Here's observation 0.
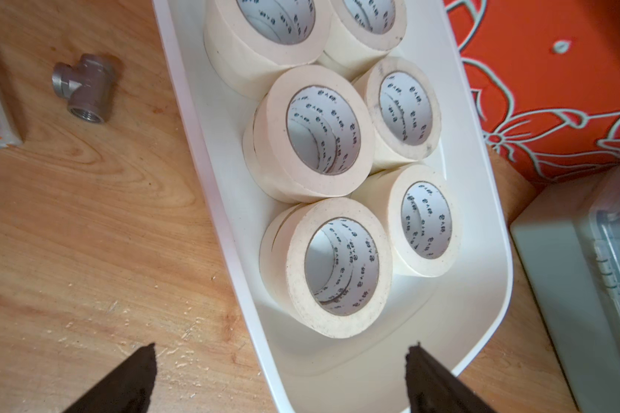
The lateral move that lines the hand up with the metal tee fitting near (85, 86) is 0.155 m to the left.
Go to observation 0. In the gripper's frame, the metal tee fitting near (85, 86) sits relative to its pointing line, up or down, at 0.084 m up.
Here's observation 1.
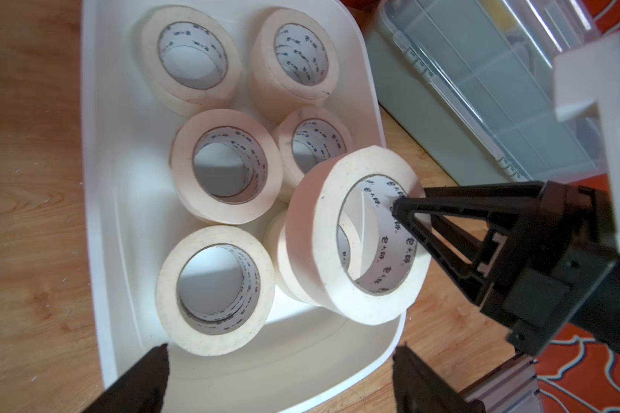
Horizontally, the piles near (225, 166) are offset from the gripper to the left.
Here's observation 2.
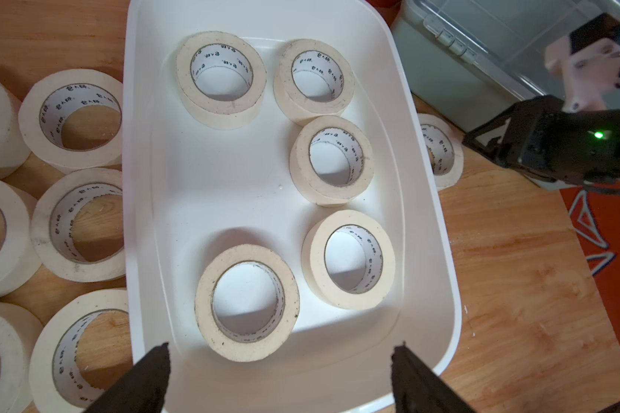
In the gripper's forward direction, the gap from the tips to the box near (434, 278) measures 0.170 m.
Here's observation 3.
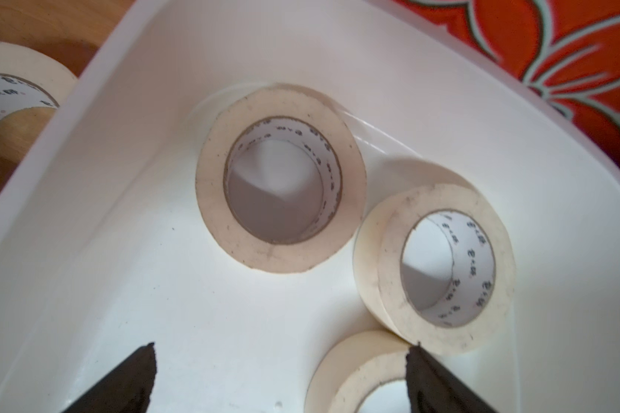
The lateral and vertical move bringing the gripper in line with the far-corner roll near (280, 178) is 0.004 m to the right and 0.022 m up.
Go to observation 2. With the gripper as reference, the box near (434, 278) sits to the right.
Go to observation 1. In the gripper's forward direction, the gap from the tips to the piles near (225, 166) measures 0.265 m.
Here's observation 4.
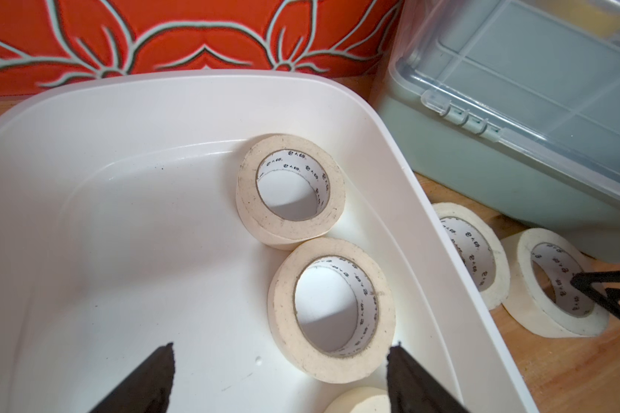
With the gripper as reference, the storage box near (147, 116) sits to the left.
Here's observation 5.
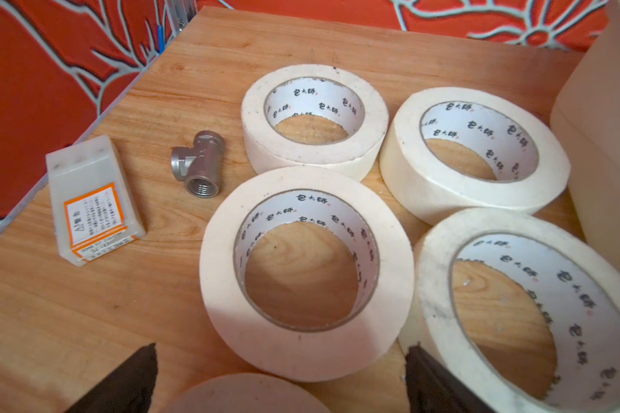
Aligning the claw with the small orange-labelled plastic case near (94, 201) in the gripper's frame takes 0.130 m to the left and 0.016 m up.
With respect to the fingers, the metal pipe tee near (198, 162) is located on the left.
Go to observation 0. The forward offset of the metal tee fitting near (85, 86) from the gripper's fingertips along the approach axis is 0.164 m.
